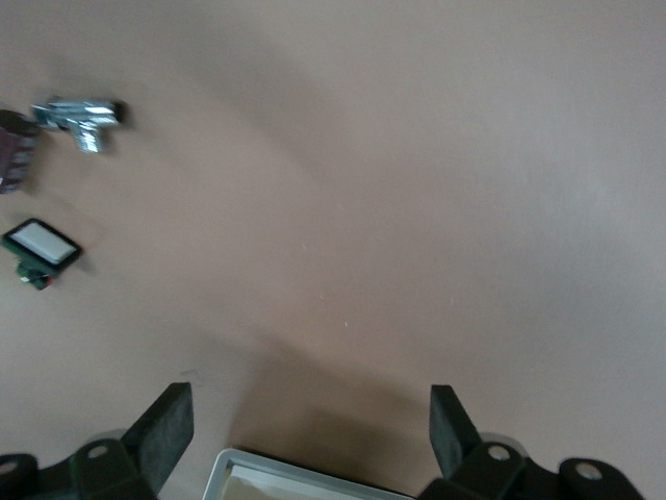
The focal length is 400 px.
**I'd like the distance from the camera to the point at 490,178.
Options: 29.7cm | 16.2cm**
29.7cm

**How much distance separates the camera from the point at 274,399?
Options: 68.7cm | 43.0cm**
43.0cm

**depth of the point at 222,94
Options: 28.8cm | 51.8cm | 93.1cm | 167.5cm**
28.8cm

**Which is the more distant of the point at 337,136 and the point at 496,315?
Options: the point at 337,136 | the point at 496,315**
the point at 496,315

**I want to know how far the point at 554,34 is from the point at 518,73.
Options: 1.3cm | 2.8cm**
2.8cm

**Guess how far the point at 554,34 is from the lens.
Options: 14.5cm | 43.2cm | 25.0cm | 74.4cm**
25.0cm

